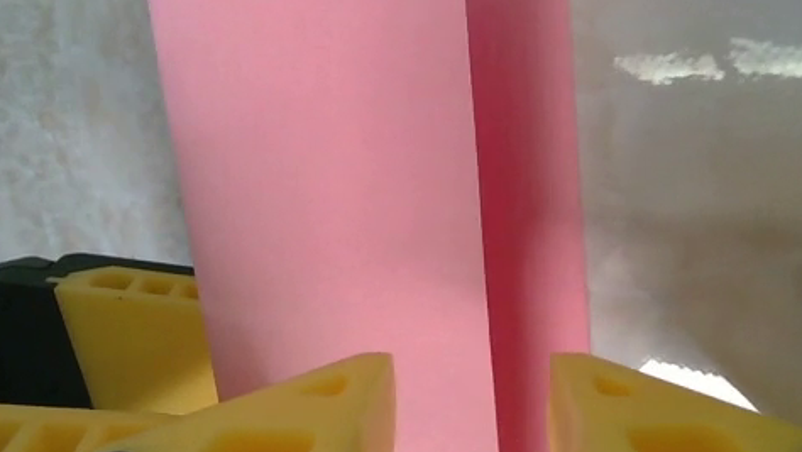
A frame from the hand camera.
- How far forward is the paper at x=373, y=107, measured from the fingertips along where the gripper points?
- Approximately 0.9in
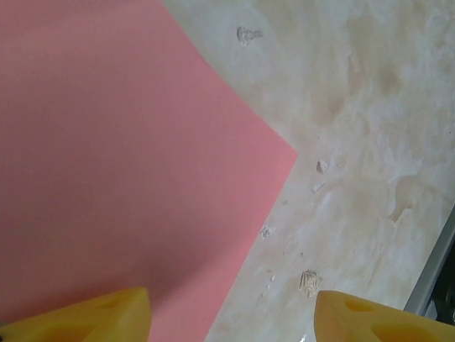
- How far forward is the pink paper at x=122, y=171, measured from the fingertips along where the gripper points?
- Approximately 0.8in
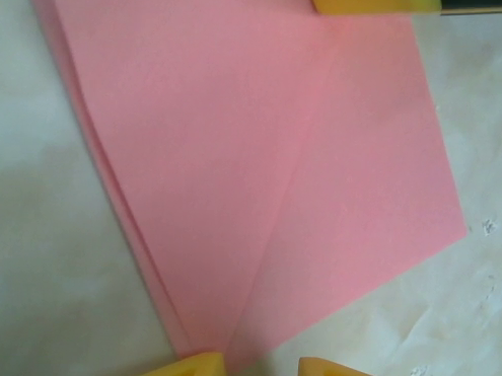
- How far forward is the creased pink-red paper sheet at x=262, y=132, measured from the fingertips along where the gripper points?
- Approximately 1.1in
